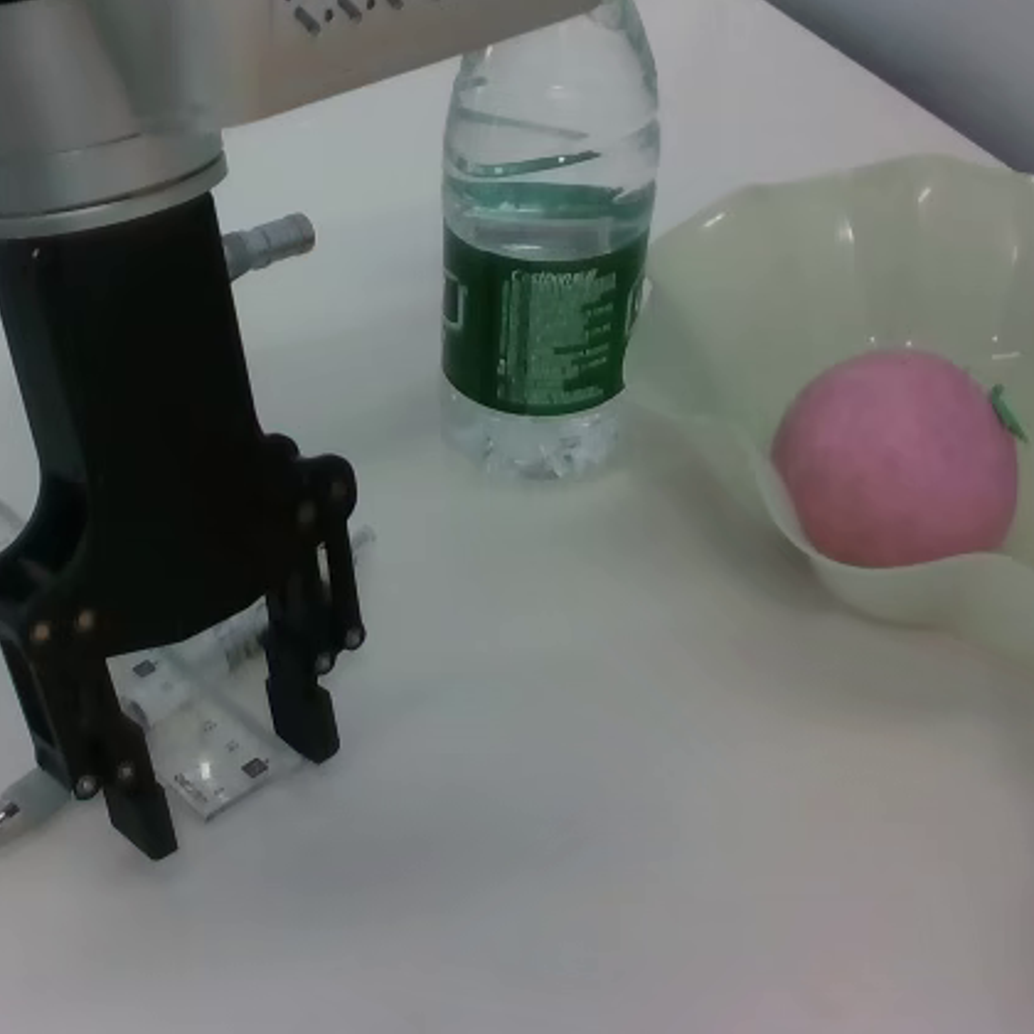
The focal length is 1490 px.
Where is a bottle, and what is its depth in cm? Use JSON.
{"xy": [555, 116], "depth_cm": 39.4}
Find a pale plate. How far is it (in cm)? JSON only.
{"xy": [931, 252], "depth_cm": 49.0}
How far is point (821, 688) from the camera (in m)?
0.390
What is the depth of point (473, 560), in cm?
43.5
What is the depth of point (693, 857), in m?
0.350
